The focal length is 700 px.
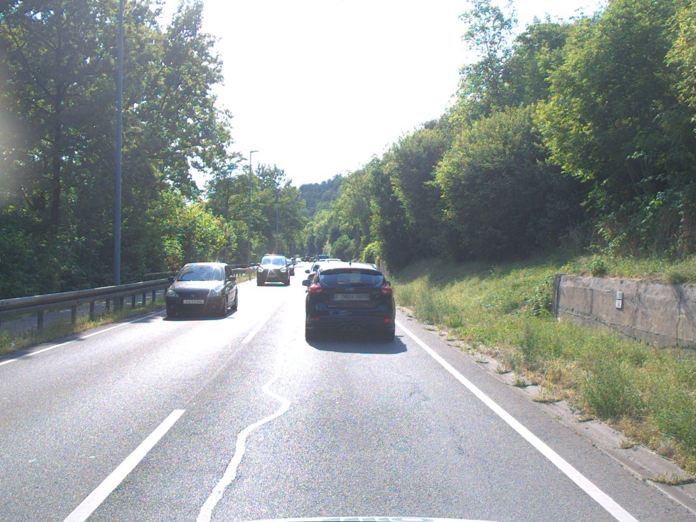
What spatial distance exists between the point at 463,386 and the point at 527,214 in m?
22.5

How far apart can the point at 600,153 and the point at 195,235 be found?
35.4m

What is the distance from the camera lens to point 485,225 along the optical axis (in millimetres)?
28590

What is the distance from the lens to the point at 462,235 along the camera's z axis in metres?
30.6

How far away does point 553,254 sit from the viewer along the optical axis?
23.8 meters

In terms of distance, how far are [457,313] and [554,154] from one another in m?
7.27

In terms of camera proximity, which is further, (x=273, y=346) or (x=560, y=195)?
(x=560, y=195)

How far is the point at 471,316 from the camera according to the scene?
1721cm

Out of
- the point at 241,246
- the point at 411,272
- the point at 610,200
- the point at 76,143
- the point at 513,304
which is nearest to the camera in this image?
the point at 513,304

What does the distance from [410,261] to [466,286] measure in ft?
71.3

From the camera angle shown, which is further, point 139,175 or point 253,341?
point 139,175

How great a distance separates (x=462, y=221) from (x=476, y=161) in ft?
10.2

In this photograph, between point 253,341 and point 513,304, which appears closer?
point 253,341

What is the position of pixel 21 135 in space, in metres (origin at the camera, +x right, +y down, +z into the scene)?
(-12.22, -4.46, 26.11)

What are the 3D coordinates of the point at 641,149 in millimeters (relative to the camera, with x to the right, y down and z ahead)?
(6600, -2374, 15830)

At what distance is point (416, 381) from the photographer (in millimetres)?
9051

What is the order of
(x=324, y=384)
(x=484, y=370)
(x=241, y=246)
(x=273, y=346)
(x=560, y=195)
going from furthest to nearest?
(x=241, y=246) → (x=560, y=195) → (x=273, y=346) → (x=484, y=370) → (x=324, y=384)

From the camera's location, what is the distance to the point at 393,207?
44151mm

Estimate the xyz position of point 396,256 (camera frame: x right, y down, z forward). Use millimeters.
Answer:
(3157, -275, 45297)

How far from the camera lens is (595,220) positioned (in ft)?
68.0

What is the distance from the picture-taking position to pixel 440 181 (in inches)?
1226

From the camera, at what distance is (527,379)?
9.43 m

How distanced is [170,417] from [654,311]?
7399 mm
